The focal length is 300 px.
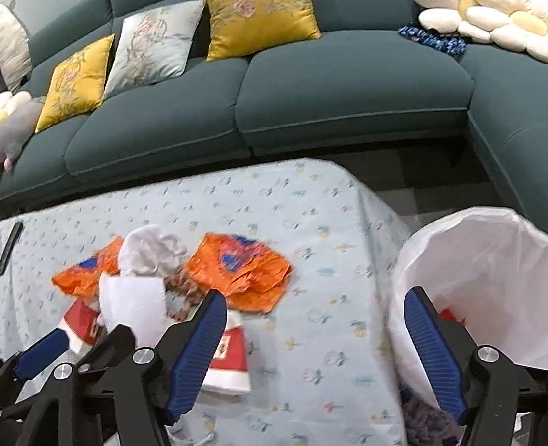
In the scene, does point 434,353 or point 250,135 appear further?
point 250,135

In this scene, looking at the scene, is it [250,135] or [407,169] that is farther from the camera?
[407,169]

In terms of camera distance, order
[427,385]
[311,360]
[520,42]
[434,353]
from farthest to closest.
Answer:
[520,42] → [311,360] → [427,385] → [434,353]

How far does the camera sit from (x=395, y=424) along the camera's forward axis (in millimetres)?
228

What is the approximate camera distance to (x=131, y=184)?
1017mm

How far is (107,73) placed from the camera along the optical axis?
3.735ft

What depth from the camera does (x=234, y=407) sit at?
0.903 feet

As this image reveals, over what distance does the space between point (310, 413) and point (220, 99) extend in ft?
2.690

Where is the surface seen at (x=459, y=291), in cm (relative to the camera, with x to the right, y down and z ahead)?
(29.9, 11.5, 42.2)

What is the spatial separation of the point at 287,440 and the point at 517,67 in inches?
43.27

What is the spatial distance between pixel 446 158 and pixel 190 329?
1174mm

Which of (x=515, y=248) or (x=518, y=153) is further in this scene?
(x=518, y=153)

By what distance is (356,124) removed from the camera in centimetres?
79.6

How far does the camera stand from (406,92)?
72.0 cm

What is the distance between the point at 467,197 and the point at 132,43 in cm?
140.3

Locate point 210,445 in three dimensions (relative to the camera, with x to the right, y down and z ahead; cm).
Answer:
(-7.5, 22.9, 25.2)

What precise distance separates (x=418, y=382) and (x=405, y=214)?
750 millimetres

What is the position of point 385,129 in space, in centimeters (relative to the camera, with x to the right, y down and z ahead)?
(31.5, -26.9, 80.5)

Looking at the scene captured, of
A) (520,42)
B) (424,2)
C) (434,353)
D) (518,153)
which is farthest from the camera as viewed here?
(424,2)

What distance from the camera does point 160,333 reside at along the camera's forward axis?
1.005 ft

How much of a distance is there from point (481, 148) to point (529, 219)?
28.0 cm

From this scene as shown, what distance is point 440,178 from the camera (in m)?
0.961

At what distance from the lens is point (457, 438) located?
346mm
